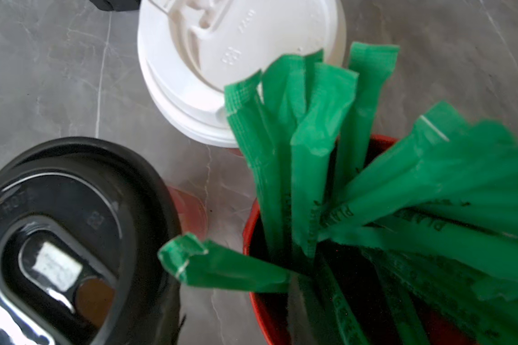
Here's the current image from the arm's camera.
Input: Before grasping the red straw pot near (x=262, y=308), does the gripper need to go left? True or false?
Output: False
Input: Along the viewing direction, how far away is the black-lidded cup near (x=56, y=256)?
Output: Roughly 108 mm
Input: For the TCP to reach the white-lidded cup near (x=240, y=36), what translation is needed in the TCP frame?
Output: 5 mm to the right; 64 mm up; 59 mm forward
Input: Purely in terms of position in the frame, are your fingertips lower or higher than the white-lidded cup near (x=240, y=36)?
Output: Lower
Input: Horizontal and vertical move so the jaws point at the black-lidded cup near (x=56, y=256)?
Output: 61 mm to the left; 2 mm up
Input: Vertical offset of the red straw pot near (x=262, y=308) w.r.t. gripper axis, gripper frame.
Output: 30 mm down
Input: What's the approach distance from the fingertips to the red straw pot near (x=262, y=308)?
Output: Roughly 19 mm
